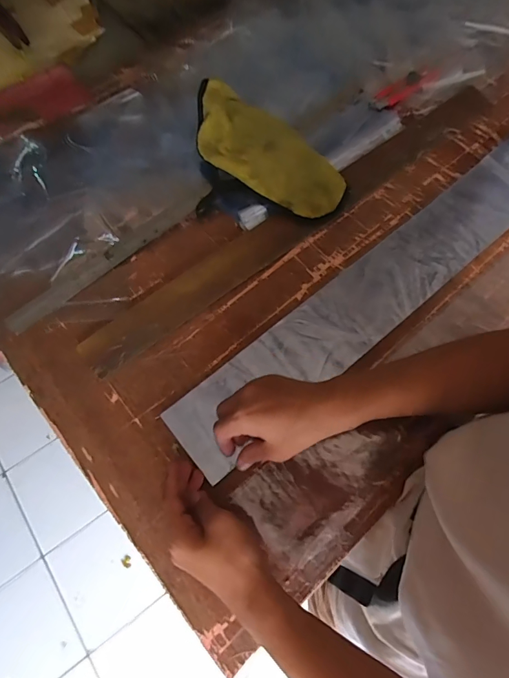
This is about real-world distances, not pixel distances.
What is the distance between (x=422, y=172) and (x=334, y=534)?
1.772 feet

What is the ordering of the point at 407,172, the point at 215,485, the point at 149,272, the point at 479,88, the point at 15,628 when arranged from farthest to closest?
the point at 15,628 → the point at 479,88 → the point at 407,172 → the point at 149,272 → the point at 215,485

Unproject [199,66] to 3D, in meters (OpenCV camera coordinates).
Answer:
(-0.096, -0.473, 0.680)

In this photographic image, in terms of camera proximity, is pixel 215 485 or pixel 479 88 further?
pixel 479 88

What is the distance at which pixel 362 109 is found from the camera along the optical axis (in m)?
0.651

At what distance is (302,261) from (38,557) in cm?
138.0

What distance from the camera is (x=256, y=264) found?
1.766 feet

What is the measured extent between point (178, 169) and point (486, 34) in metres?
0.650

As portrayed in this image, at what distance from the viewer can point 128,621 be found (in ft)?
4.145

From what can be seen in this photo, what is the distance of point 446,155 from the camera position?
63.6 centimetres

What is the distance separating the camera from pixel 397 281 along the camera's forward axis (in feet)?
1.771

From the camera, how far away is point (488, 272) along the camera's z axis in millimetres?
555

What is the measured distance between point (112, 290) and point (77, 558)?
119.6 cm

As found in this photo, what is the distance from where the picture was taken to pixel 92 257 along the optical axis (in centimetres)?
55.3

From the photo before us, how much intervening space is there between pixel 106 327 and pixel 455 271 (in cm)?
48.1

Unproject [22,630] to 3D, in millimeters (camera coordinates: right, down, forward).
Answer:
(-738, 927, 1243)

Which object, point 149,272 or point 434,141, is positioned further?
point 434,141

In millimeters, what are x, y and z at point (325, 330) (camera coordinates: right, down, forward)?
(93, -11, 510)

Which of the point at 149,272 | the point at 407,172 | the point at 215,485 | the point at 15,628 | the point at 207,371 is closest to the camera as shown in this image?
the point at 215,485

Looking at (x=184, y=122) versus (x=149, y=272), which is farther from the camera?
(x=184, y=122)

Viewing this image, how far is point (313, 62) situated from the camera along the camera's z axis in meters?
0.666

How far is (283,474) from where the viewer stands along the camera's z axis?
0.454 m

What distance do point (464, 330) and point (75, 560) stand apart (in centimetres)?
140.9
